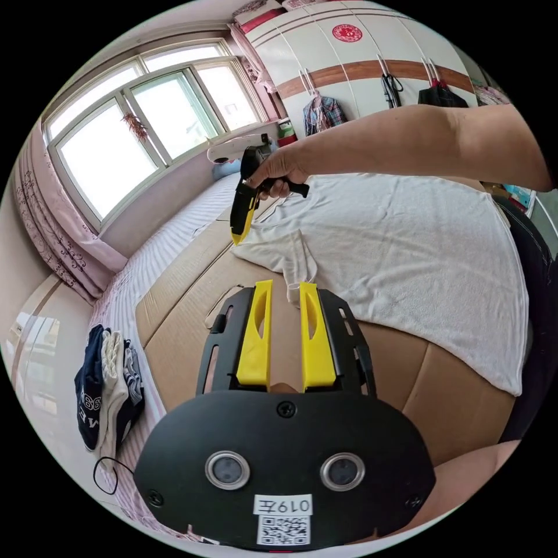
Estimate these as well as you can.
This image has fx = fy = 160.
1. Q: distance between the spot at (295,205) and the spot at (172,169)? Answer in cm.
205.3
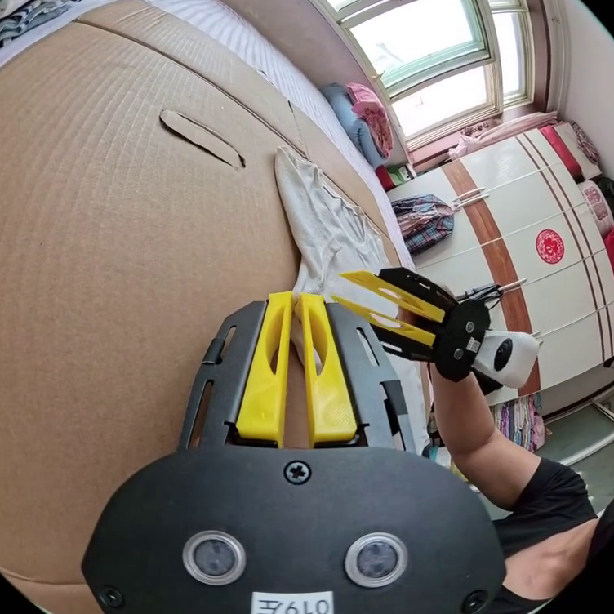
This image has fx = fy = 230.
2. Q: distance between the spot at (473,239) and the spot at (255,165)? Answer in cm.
281.1
